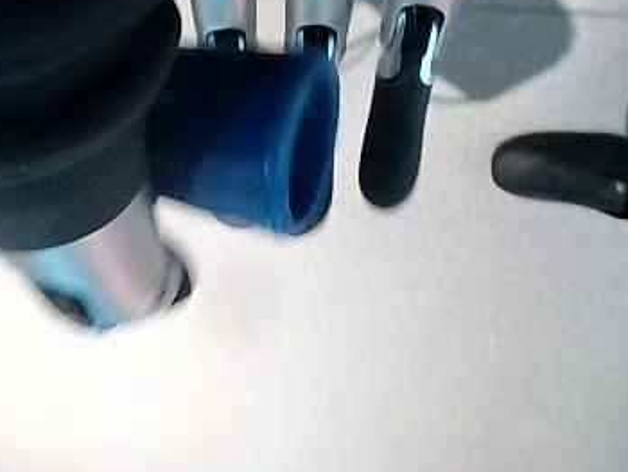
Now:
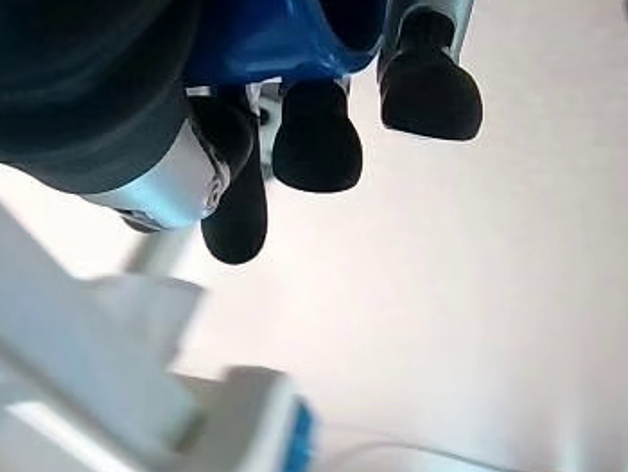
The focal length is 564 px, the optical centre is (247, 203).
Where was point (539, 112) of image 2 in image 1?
[393, 240]
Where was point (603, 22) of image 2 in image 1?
[468, 170]
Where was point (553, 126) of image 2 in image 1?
[403, 259]
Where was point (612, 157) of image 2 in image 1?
[449, 303]
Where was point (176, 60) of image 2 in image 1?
on the gripper
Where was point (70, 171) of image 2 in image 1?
on the gripper
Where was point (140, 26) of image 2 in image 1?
on the gripper
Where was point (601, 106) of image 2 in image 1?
[450, 251]
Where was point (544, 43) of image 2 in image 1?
hidden
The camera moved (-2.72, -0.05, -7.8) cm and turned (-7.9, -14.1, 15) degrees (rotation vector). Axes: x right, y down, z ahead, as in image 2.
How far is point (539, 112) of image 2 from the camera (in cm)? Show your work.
Match in image 1: (393, 240)
Lens distortion: small
Corrected for the turn = (393, 240) rotated by (7.9, 14.1, -15) degrees = (549, 99)
Shift in y = 99 - 112 = -13 px
Pixels from centre = 99 - 203 = -104 px
Depth = (focal length * move down - pixels from centre * move ahead) / shift = (564 * (-0.05) - (-104) * (-7.8)) / (-13) = (-28.2 - 811.2) / (-13) = -839.4 / (-13) = 64.6 cm
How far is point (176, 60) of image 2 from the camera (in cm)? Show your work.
Match in image 1: it moves with the camera, so can't triangulate
Depth by eye: about 7.1 cm
